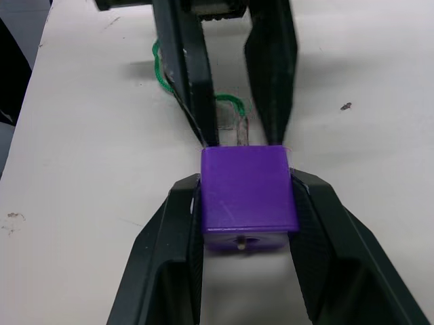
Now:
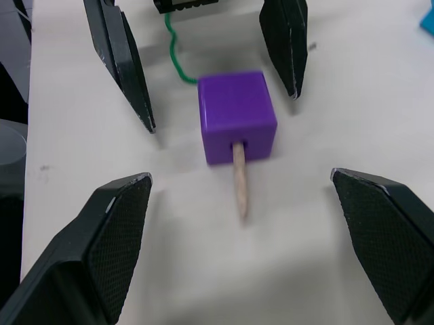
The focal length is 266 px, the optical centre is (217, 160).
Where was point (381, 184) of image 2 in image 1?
on the gripper
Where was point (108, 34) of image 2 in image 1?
moved
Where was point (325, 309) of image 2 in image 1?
out of view
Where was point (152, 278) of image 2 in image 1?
out of view
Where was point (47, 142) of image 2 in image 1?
[23, 167]
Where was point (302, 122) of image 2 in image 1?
hidden
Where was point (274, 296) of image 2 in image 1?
out of view
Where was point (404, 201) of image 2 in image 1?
on the gripper
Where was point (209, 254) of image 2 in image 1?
out of view
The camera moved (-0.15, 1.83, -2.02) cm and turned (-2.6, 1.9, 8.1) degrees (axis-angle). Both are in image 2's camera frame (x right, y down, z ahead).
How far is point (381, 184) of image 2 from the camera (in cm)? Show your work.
Match in image 1: it moves with the camera, so can't triangulate
Depth by eye ≈ 7.5 cm
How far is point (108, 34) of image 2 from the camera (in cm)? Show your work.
Match in image 1: it moved, so can't triangulate
Depth by eye ≈ 10.6 cm
